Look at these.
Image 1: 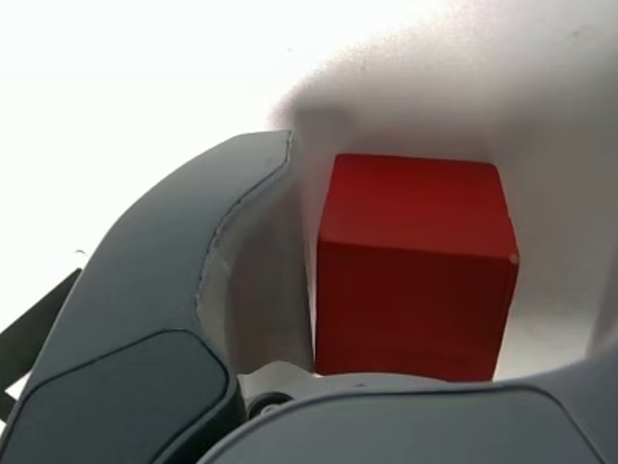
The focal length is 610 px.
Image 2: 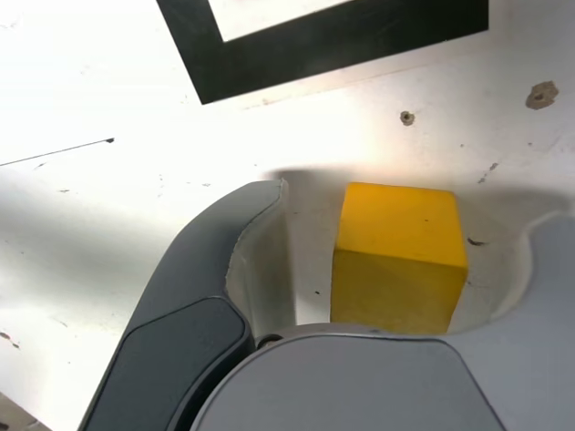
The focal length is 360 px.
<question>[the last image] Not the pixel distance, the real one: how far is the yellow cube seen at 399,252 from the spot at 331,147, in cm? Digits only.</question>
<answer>4.9</answer>
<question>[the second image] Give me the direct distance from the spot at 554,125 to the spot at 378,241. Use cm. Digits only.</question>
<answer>6.6</answer>
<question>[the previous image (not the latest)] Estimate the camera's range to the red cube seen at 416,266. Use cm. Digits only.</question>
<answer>12.3</answer>
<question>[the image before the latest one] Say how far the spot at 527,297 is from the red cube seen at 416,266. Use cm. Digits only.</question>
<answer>6.6</answer>
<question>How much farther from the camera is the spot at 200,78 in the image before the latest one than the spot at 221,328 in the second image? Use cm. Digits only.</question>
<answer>8.0</answer>
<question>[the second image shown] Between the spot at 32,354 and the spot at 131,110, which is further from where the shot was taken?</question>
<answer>spot at 32,354</answer>
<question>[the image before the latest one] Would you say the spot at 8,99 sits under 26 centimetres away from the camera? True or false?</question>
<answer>true</answer>
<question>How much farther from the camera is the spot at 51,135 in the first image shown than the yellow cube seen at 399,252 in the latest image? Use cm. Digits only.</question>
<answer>5.7</answer>
